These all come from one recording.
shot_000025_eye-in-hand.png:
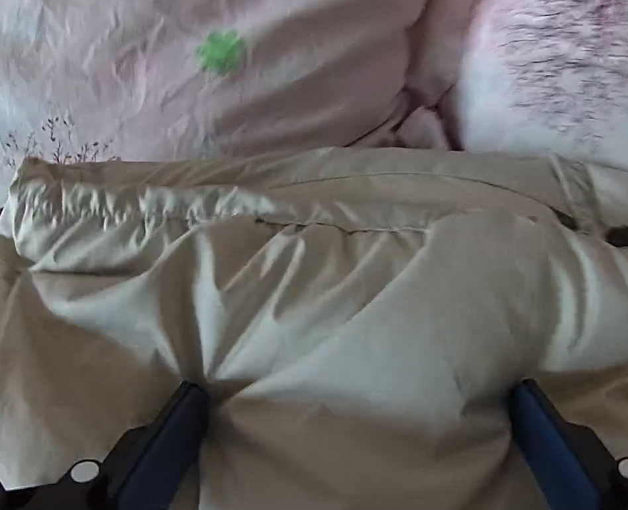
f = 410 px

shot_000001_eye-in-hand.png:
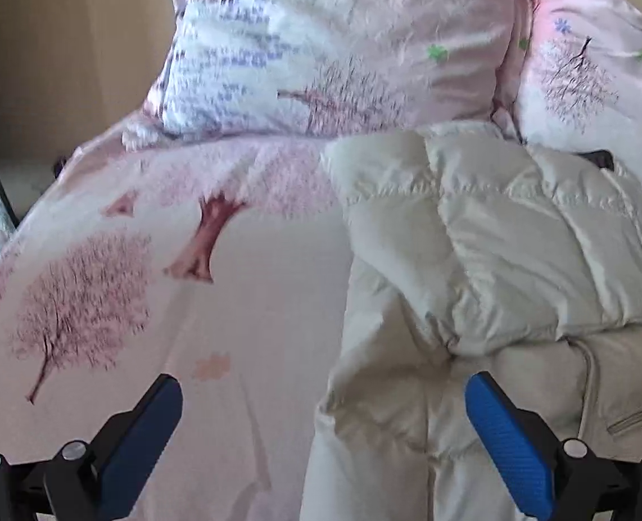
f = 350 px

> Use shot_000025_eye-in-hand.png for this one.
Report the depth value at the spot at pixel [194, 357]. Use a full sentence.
The range from the camera to the spot at pixel [194, 357] is 122 mm.
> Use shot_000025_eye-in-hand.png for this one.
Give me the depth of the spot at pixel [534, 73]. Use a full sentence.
The spot at pixel [534, 73] appears at a camera distance of 207 mm.
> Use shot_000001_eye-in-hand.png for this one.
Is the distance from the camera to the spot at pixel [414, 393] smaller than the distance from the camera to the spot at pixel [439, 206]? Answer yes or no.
yes
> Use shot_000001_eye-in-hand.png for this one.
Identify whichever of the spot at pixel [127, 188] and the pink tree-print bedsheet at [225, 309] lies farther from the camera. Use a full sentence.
Comparing how far the spot at pixel [127, 188] and the pink tree-print bedsheet at [225, 309] are from the camera, the farther is the spot at pixel [127, 188].
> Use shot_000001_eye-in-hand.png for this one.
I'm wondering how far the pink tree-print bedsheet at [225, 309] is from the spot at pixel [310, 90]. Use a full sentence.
The straight-line distance between the spot at pixel [310, 90] and the pink tree-print bedsheet at [225, 309] is 245 mm.
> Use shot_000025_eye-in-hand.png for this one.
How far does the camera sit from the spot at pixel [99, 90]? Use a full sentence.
The spot at pixel [99, 90] appears at a camera distance of 171 mm.
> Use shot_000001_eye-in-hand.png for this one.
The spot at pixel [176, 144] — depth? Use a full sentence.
The spot at pixel [176, 144] has a depth from the camera of 364 mm.
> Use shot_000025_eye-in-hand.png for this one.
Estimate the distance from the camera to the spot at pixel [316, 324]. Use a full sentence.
Measured from the camera, the spot at pixel [316, 324] is 114 mm away.
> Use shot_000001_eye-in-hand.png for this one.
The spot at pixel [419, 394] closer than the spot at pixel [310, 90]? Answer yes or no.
yes
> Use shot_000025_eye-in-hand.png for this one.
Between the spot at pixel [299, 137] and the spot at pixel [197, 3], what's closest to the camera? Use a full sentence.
When the spot at pixel [299, 137] and the spot at pixel [197, 3] are compared by distance to the camera, the closer is the spot at pixel [197, 3].
